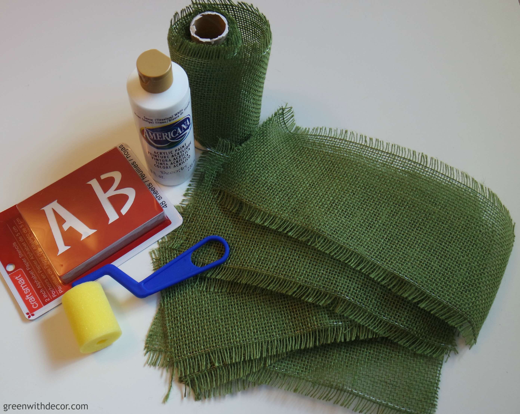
Estimate the distance between the camera and the gold bottle cap at pixel column 154, row 71.

0.564 metres

Find the depth of the acrylic paint bottle at pixel column 163, row 116.

0.592 metres

What's the camera's distance to the cardboard tube core at pixel column 209, row 28?

0.630 metres

I need the actual distance from the acrylic paint bottle at pixel column 163, row 116 to the blue plastic roller handle at pixel column 161, row 274, not the on-screen one.

0.161 metres

How far does the blue plastic roller handle at pixel column 161, row 274 lie from the point of view of this shot?

0.652 metres

Measure the straight-line distance from the foam paint roller at pixel column 98, row 305 to the cardboard tube core at pixel column 209, row 28.

0.285 metres

i need the depth for the foam paint roller at pixel column 98, row 305

0.615 metres

